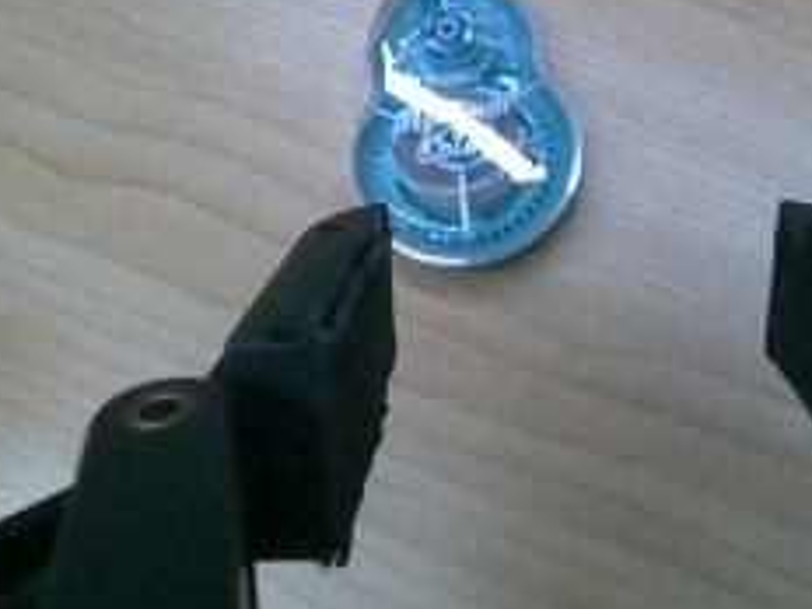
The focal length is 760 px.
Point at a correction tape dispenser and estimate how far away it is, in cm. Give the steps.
Pixel: (463, 152)
Edge pixels: (371, 74), (567, 111)
Apparent size = sqrt((567 - 371)**2 + (111 - 74)**2) = 199 px
Actual size ~ 4.6 cm
Depth = focal length * actual size / apparent size = 760 * 4.6 / 199 = 17.6 cm
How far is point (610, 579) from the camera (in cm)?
14.7
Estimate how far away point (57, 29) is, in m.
0.205
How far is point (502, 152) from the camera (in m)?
0.164
